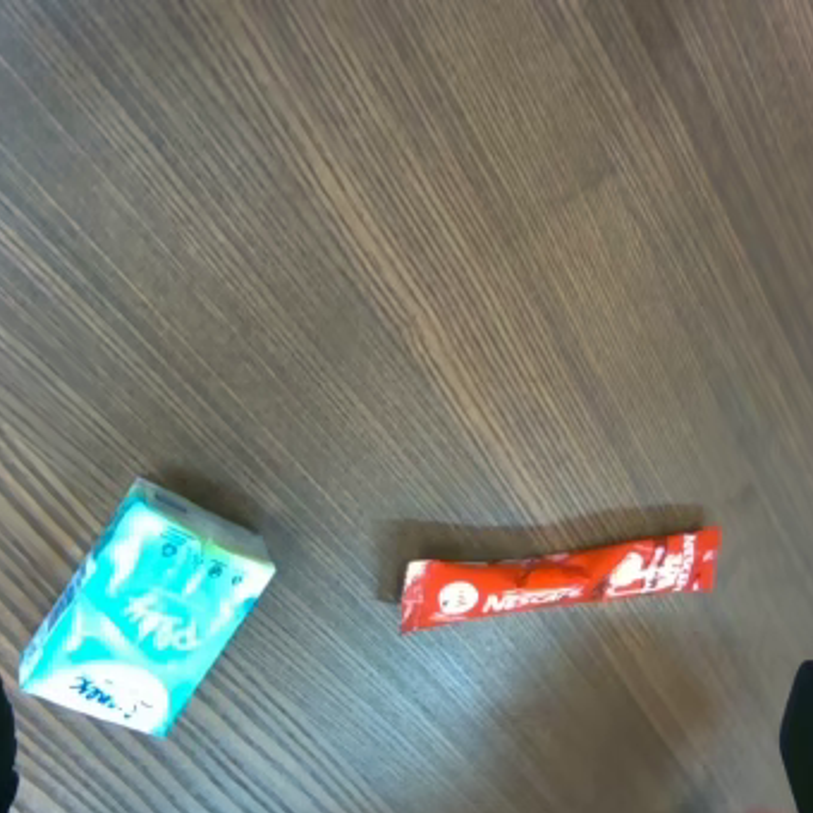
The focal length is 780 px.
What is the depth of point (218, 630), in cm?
25.4
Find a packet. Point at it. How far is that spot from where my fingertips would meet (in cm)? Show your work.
Where the fingertips would meet: at (391, 707), depth ≈ 9.5 cm
Packet: at (175, 570), depth ≈ 24.4 cm
Forward = object depth - fingertip depth = 24.4 - 9.5 = 14.9 cm
Right of the fingertips ≈ -6.9 cm
Down from the fingertips ≈ 1.0 cm
Distance = √(forward² + right² + down²) = √(14.9² + (-6.9)² + 1.0²) = 16.5 cm
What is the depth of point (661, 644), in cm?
36.9
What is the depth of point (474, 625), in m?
0.33
